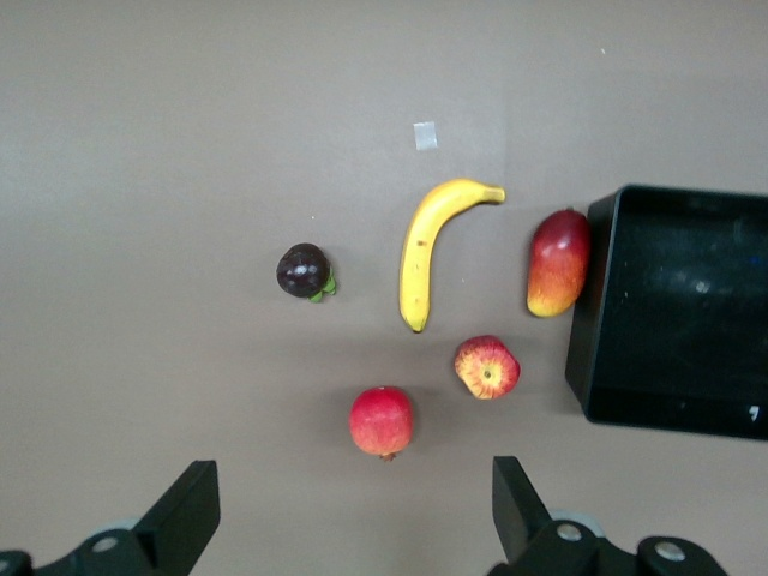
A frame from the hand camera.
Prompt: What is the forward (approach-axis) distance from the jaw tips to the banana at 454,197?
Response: 36.2cm

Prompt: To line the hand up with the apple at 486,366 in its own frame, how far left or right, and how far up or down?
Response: 11.8cm to the right and 4.8cm down

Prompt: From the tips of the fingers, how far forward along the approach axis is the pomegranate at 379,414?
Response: 35.0cm

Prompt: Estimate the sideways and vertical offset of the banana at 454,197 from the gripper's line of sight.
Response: 8.3cm to the right and 13.7cm up

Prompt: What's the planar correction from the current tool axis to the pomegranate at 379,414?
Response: 0.1cm to the right and 10.5cm down

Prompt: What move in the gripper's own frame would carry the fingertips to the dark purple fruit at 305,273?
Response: 8.1cm to the left, 5.4cm up and 35.7cm forward

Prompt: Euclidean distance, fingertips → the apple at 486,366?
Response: 36.4cm

